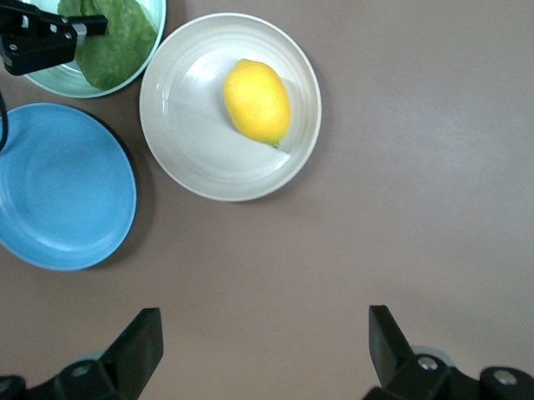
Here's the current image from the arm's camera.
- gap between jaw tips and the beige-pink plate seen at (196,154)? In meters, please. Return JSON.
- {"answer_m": 0.280}
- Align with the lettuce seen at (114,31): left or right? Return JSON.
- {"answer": "left"}
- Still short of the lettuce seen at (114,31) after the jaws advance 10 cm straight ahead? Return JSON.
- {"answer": true}
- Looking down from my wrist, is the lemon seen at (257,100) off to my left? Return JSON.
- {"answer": true}
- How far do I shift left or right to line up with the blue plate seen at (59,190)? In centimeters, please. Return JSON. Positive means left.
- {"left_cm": 26.9}
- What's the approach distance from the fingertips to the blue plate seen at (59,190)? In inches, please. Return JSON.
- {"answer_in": 10.7}
